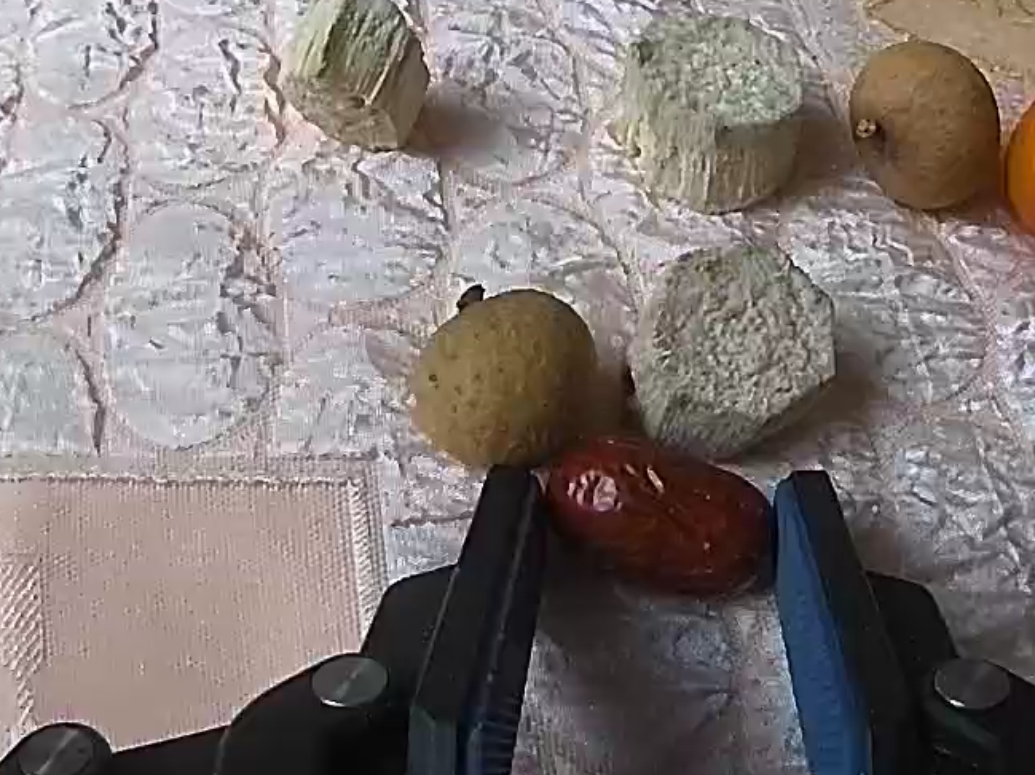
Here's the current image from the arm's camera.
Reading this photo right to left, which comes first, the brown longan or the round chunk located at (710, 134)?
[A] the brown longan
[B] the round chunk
[B]
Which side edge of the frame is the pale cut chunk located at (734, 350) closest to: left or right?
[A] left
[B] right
[B]
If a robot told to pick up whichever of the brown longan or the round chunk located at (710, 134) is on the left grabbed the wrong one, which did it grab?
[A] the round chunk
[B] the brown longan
[A]
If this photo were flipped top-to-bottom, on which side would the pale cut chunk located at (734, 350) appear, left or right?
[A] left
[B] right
[B]
